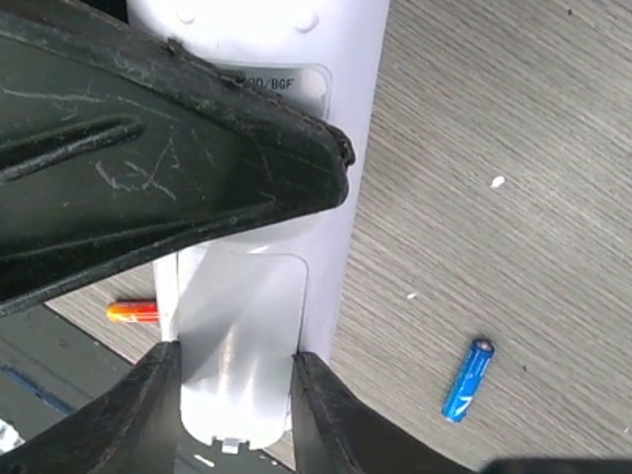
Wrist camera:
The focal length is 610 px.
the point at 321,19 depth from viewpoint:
98 millimetres.
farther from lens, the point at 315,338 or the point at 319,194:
The point at 315,338.
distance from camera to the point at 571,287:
266 millimetres.
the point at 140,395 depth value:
101 millimetres.
